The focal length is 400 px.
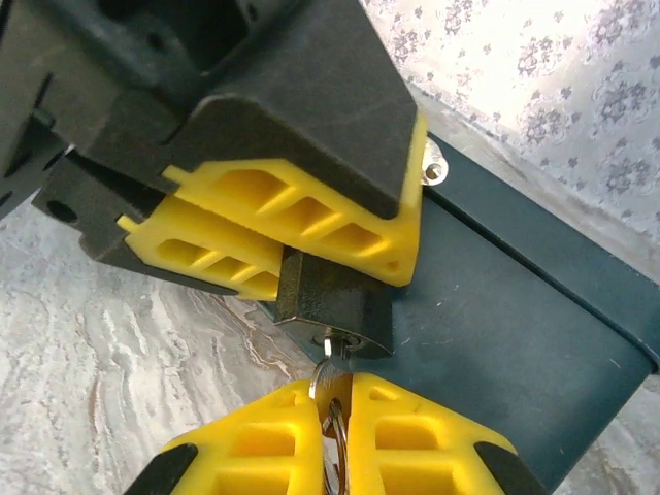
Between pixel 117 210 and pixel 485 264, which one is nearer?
pixel 117 210

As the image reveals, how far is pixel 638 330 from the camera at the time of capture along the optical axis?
104mm

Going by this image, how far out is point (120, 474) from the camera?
158 mm

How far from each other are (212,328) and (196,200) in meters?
0.164

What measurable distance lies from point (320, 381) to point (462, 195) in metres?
0.069

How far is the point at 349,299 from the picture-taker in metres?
0.089

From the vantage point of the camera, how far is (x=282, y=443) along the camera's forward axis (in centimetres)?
7.3

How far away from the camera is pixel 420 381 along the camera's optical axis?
10.9 cm

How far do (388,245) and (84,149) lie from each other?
0.180 feet

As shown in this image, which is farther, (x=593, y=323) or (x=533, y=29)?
(x=533, y=29)

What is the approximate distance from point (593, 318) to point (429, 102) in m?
0.494

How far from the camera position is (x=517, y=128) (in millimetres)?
511

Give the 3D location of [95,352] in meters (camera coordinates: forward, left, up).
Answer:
(0.188, 0.111, -0.050)

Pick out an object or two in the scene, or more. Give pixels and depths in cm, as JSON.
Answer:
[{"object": "padlock", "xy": [335, 304], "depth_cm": 8.6}, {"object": "key", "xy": [332, 387], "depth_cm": 8.6}, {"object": "blue tin", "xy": [516, 309], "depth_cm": 11.1}]

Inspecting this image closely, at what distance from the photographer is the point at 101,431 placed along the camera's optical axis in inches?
6.55

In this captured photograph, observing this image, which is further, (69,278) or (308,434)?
(69,278)

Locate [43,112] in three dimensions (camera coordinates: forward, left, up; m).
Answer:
(0.053, 0.038, 0.018)

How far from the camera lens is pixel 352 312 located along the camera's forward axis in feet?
0.289
